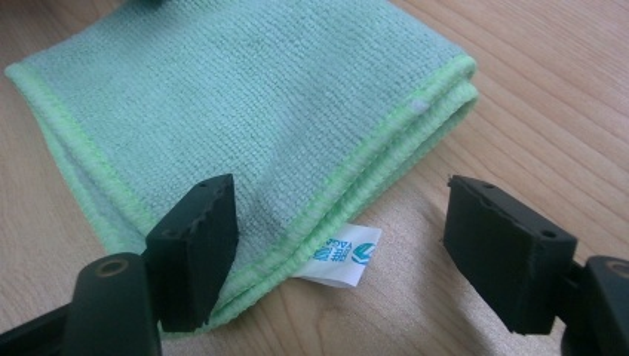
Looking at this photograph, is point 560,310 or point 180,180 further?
point 180,180

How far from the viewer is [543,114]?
0.419 ft

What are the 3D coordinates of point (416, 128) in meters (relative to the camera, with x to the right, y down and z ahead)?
(0.035, -0.017, 0.110)

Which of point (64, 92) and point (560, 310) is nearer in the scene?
point (560, 310)

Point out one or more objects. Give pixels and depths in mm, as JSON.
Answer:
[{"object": "white tag", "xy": [338, 254], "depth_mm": 108}]

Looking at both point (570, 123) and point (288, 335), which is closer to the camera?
point (288, 335)

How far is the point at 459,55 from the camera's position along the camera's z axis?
0.11 m

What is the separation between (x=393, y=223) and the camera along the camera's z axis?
0.11 meters

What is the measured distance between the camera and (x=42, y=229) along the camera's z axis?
116mm

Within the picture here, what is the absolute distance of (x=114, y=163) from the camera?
0.402 feet

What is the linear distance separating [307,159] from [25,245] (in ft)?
0.34

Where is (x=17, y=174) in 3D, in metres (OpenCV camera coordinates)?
(-0.117, -0.001, 0.127)

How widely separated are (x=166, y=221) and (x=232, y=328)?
4.8 cm

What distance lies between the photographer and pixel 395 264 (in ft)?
0.35

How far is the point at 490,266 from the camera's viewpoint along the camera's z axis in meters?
0.07

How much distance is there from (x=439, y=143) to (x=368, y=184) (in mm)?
36

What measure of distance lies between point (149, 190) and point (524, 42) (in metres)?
0.17

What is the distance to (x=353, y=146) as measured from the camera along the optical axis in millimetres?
108
